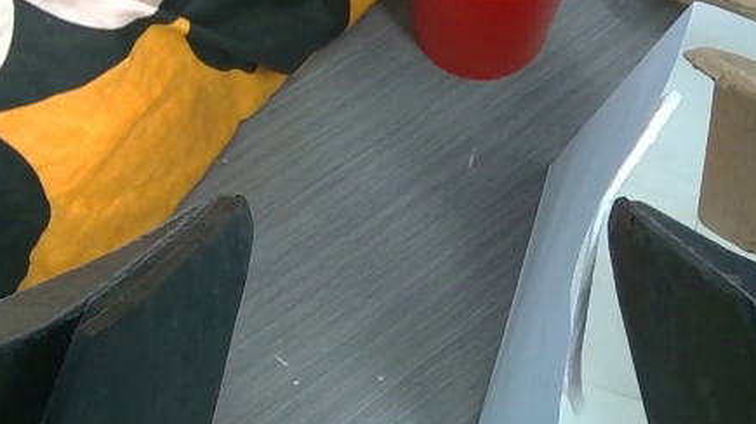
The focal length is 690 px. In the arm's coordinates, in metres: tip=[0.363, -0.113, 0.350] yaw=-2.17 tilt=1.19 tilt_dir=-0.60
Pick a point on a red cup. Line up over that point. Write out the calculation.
Red cup: pixel (482, 28)
Spot straight below the gripper: (430, 305)
Offset right in the picture ≈ 0.032 m
Offset up in the picture ≈ 0.162 m
Picture right, in the arm's axes = (cos(yaw), sin(yaw)) = (cos(-2.17), sin(-2.17)) = (-0.564, -0.826)
Picture up, in the arm's axes = (-sin(yaw), cos(yaw)) = (0.826, -0.564)
Move = offset right × picture right + offset up × picture up = 0.032 × (-0.564, -0.826) + 0.162 × (0.826, -0.564) = (0.116, -0.118) m
New position = tip + move = (0.363, -0.113) + (0.116, -0.118) = (0.479, -0.231) m
Length of the move = √(0.116² + (-0.118)²) = 0.165 m
Lined up before the move (within 0.02 m)? 0.165 ≥ 0.02, so no
